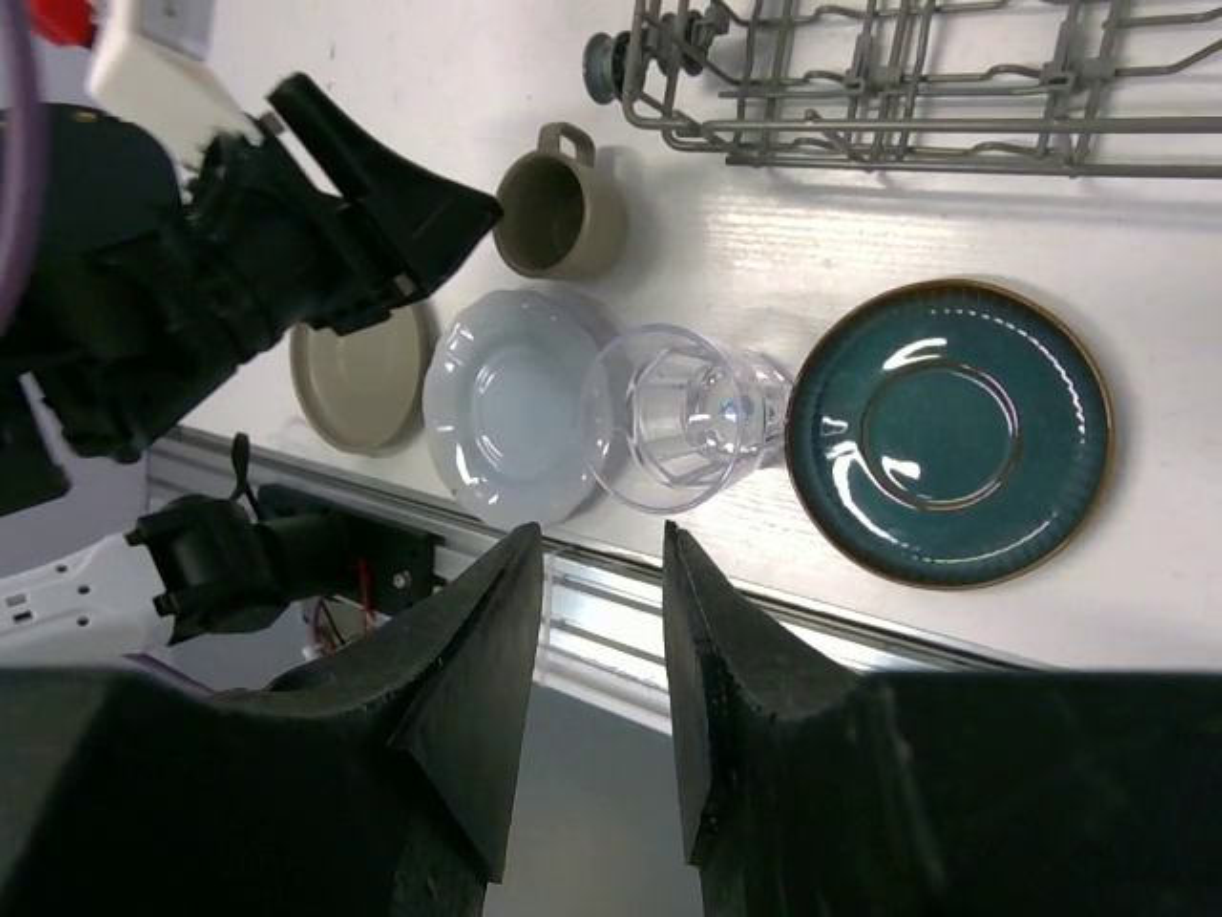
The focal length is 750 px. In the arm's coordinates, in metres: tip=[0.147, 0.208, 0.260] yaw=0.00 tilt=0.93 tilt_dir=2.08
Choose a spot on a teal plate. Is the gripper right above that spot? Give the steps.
Teal plate: at (948, 434)
Spot straight below the gripper: (904, 450)
Error right in the image ≈ 0.019 m
Error up in the image ≈ 0.008 m
Image right, in the arm's axes = (cos(yaw), sin(yaw)) = (cos(0.00), sin(0.00)) = (1.000, 0.000)
Image up, in the arm's axes = (-sin(yaw), cos(yaw)) = (0.000, 1.000)
Move = error right * image right + error up * image up = 0.019 * (1.000, 0.000) + 0.008 * (0.000, 1.000) = (0.019, 0.008) m
New position = tip + move = (0.147, 0.208) + (0.019, 0.008) = (0.166, 0.216) m
Length of the move = sqrt(0.019^2 + 0.008^2) = 0.021 m
Lined up (within 0.02 m)? 0.021 >= 0.02, so no
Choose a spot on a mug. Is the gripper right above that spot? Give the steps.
Mug: at (562, 230)
Spot straight below the gripper: (904, 450)
Error right in the image ≈ -0.187 m
Error up in the image ≈ 0.118 m
Image right, in the arm's axes = (cos(yaw), sin(yaw)) = (cos(0.00), sin(0.00)) = (1.000, 0.000)
Image up, in the arm's axes = (-sin(yaw), cos(yaw)) = (0.000, 1.000)
Move = error right * image right + error up * image up = -0.187 * (1.000, 0.000) + 0.118 * (0.000, 1.000) = (-0.187, 0.118) m
New position = tip + move = (0.147, 0.208) + (-0.187, 0.118) = (-0.040, 0.326) m
Length of the move = sqrt((-0.187)^2 + 0.118^2) = 0.221 m
Lined up (within 0.02 m)? 0.221 >= 0.02, so no
